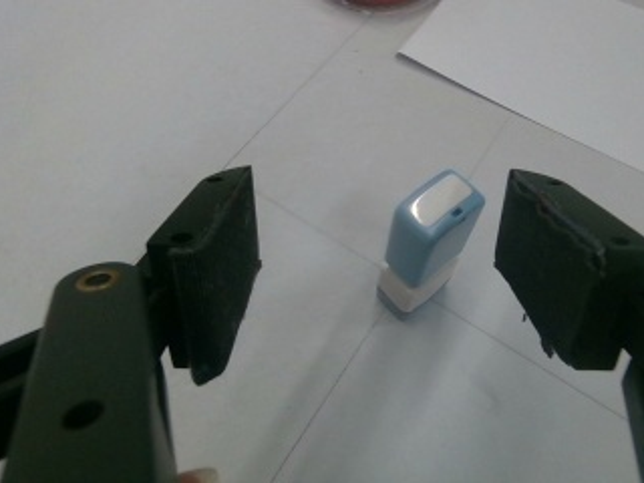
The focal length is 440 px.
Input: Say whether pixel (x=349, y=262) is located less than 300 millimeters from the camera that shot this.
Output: yes
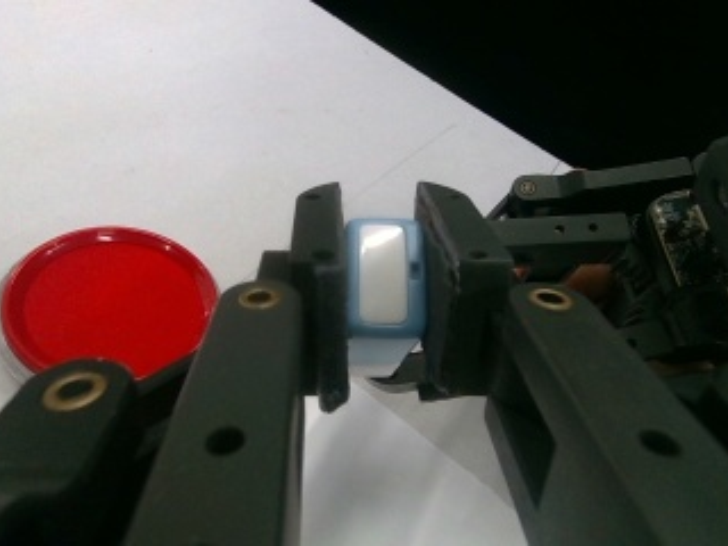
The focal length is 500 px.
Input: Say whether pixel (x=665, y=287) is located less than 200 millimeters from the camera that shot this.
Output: yes
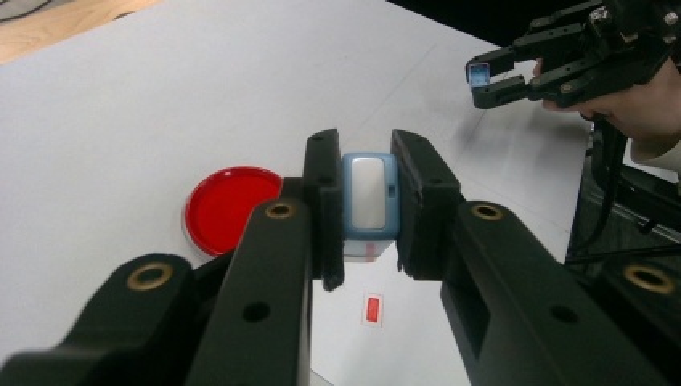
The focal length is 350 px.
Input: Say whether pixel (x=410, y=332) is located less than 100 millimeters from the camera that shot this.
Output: no
